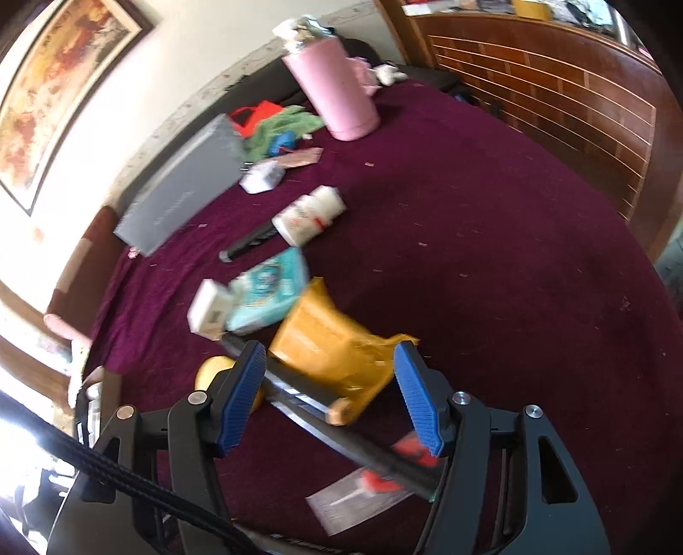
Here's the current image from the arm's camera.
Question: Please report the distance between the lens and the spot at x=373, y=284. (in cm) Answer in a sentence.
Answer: Measured from the camera, the spot at x=373, y=284 is 18.2 cm away.

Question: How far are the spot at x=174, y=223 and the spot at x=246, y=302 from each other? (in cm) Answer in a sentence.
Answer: The segment joining the spot at x=174, y=223 and the spot at x=246, y=302 has a length of 32.1 cm.

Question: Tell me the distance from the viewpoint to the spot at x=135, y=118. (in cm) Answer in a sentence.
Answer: The camera is separated from the spot at x=135, y=118 by 106.1 cm.

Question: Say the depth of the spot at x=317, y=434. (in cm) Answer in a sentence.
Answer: In camera coordinates, the spot at x=317, y=434 has a depth of 12.2 cm.

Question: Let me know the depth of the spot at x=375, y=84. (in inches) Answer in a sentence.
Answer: The camera is separated from the spot at x=375, y=84 by 13.1 in.

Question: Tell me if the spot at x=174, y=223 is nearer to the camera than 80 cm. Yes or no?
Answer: Yes

